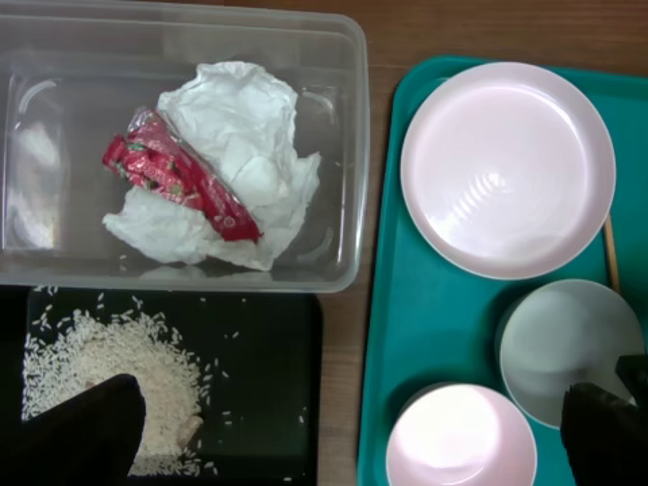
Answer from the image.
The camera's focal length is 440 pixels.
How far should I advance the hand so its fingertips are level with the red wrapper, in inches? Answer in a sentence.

Depth-wise, along the approach, the red wrapper lies in front of the fingers by 10.7 in.

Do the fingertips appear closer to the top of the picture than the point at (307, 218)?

No.

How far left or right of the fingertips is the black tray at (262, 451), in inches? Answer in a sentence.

The horizontal offset in the image from the tool tip to the black tray is 3.2 in left.

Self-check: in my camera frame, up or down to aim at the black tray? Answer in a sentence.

In image space, the end effector points at the black tray after moving down.

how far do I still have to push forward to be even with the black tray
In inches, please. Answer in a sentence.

Measured along the approach axis, the fingertips are short of the black tray by 7.6 in.

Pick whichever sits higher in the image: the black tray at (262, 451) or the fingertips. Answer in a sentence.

In the image, the fingertips appear higher than the black tray at (262, 451).

